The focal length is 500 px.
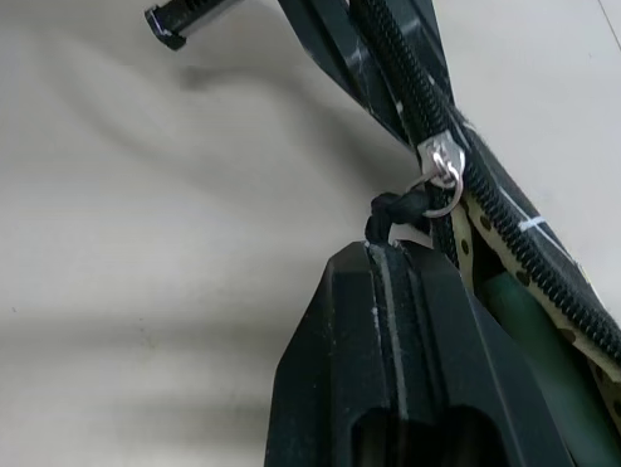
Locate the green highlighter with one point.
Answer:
(568, 390)

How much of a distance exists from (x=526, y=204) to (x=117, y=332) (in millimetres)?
117

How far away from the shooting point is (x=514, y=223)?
10.1 cm

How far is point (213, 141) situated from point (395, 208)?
0.298 feet

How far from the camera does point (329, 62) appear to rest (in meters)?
0.140

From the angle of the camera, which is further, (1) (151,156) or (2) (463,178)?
(1) (151,156)

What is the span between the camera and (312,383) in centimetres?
6.3

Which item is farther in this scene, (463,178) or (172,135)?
(172,135)

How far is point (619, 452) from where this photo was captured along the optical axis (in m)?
0.099

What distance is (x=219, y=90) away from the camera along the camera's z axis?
0.190 metres

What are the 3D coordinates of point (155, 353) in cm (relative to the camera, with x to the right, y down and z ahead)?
(-4.5, 3.5, 15.0)

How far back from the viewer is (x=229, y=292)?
0.535 feet

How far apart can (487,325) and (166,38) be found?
0.142 m

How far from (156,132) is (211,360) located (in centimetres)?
8.2

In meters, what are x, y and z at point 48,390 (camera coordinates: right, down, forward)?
(-0.070, 0.042, 0.139)

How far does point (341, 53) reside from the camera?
13.4cm

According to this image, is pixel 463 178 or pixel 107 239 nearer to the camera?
pixel 463 178

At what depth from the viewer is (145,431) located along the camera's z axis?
0.142 m
